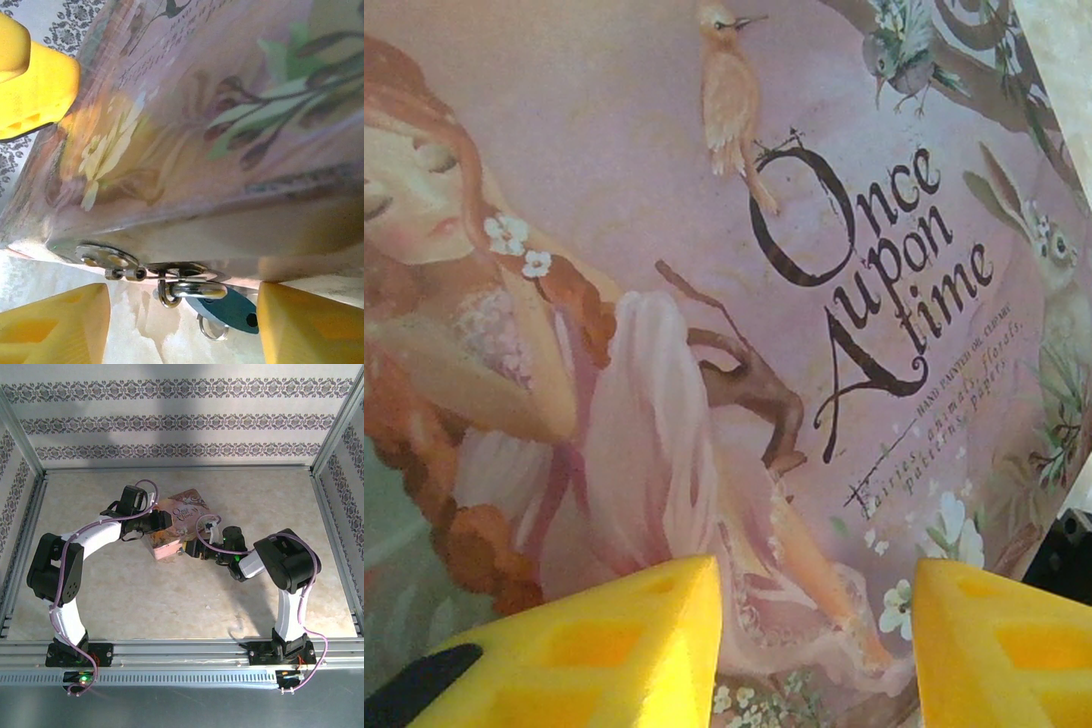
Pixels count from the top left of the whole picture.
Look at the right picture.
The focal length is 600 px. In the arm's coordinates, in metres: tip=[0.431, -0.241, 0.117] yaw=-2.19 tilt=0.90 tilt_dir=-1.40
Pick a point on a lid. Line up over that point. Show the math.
Lid: at (790, 273)
Going straight down, the gripper lands at: (758, 571)
Gap right in the image ≈ 0.006 m
Gap up in the image ≈ 0.054 m
Image right, in the arm's axes = (cos(yaw), sin(yaw)) = (cos(-2.19), sin(-2.19)) = (-0.580, -0.814)
Image up, in the arm's axes = (-sin(yaw), cos(yaw)) = (0.814, -0.580)
Move = gap right · image right + gap up · image up = 0.006 · (-0.580, -0.814) + 0.054 · (0.814, -0.580) = (0.040, -0.036) m
Goal = tip + move = (0.431, -0.241) + (0.040, -0.036) = (0.471, -0.277) m
Distance to move = √(0.040² + (-0.036)²) = 0.054 m
Lined up already (within 0.02 m)? 0.054 ≥ 0.02, so no
